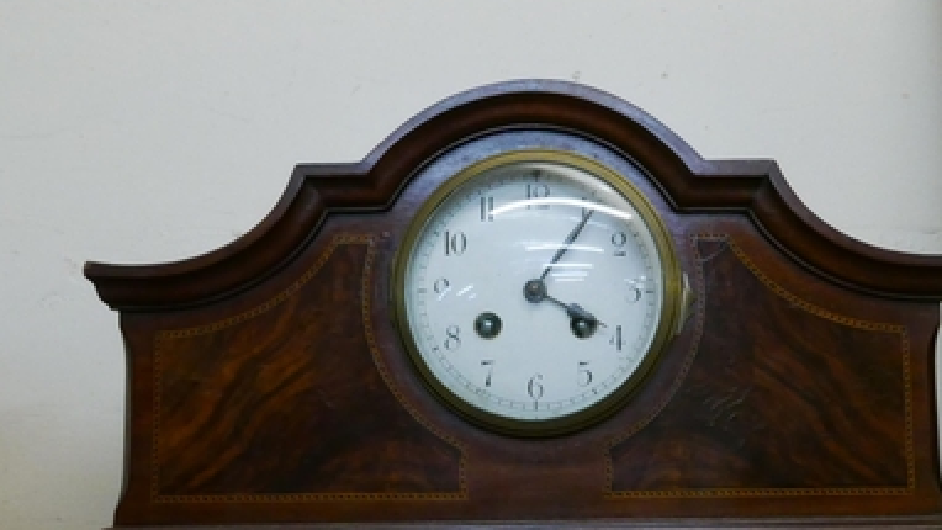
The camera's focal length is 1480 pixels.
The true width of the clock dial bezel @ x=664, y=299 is 0.110 m.
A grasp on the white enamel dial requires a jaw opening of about 0.105 m.
